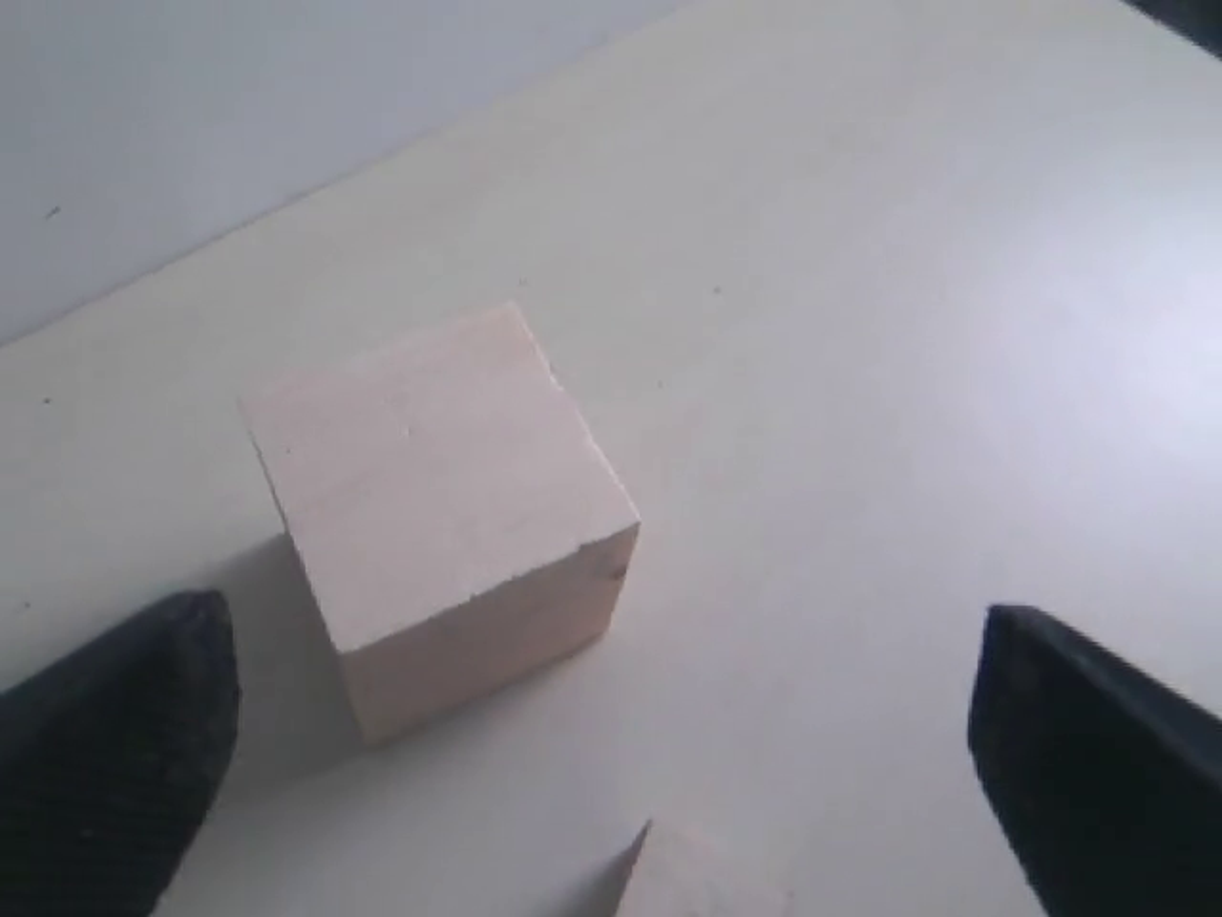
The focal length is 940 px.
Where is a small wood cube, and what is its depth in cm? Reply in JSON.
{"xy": [461, 520], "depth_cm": 22.9}
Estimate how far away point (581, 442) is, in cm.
24.7
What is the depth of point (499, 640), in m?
0.25
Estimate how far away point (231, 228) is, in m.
0.38
